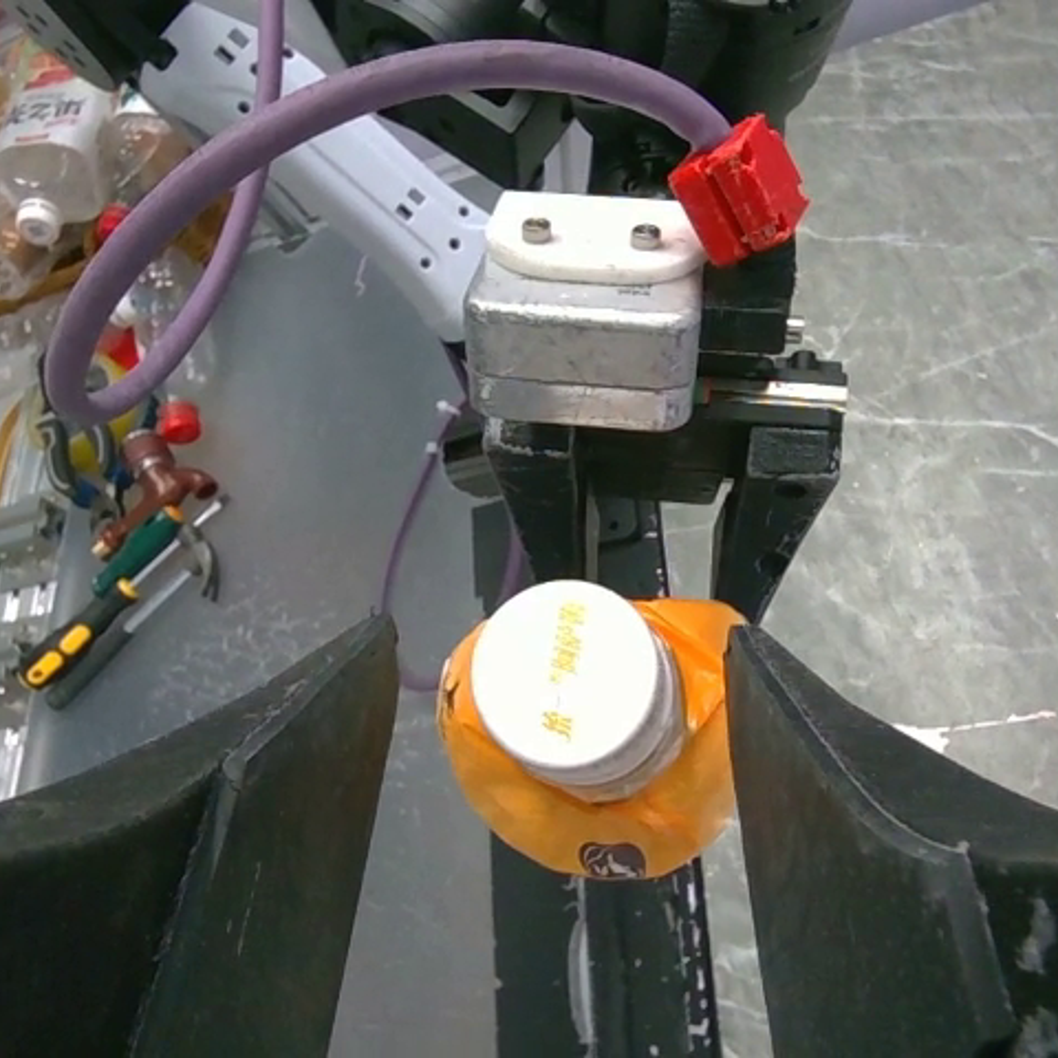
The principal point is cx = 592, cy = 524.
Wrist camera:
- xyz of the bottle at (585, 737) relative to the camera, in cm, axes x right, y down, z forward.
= [-0.1, 3.2, 14.2]
